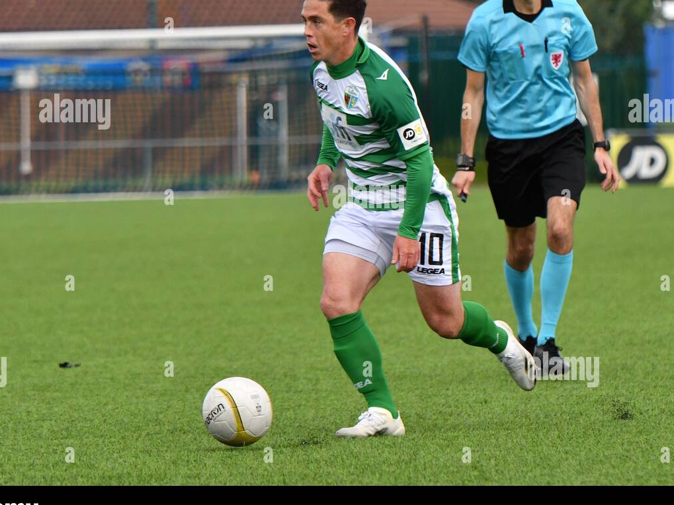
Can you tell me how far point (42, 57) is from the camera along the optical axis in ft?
99.8

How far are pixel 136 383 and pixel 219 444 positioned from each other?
1.70 m

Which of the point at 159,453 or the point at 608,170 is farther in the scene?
the point at 608,170

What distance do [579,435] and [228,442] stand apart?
1.42 meters

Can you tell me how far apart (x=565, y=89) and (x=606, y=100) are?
72.4 feet

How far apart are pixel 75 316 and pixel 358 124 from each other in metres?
5.05

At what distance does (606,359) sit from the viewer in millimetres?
7879

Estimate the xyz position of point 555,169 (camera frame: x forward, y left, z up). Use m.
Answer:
(7.69, -1.17, 0.44)

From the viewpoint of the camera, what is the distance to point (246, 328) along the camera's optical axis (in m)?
9.63

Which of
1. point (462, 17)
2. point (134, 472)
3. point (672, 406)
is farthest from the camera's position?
point (462, 17)

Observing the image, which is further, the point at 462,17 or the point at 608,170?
the point at 462,17

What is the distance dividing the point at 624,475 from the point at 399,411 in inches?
67.4

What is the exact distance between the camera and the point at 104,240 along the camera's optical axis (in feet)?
56.3

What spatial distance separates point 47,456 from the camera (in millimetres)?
5704

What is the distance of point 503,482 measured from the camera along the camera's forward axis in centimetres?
502

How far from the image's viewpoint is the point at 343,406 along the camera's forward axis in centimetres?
673

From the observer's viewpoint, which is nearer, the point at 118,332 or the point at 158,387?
the point at 158,387

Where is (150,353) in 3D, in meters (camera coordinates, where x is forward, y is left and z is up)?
(8.58, 1.11, -0.60)

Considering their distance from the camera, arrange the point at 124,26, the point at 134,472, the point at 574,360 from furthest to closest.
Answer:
the point at 124,26 → the point at 574,360 → the point at 134,472

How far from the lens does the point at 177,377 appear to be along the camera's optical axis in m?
7.72

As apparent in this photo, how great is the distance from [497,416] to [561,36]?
91.5 inches

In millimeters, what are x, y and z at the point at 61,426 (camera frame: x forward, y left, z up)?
(6354, 1206, -764)
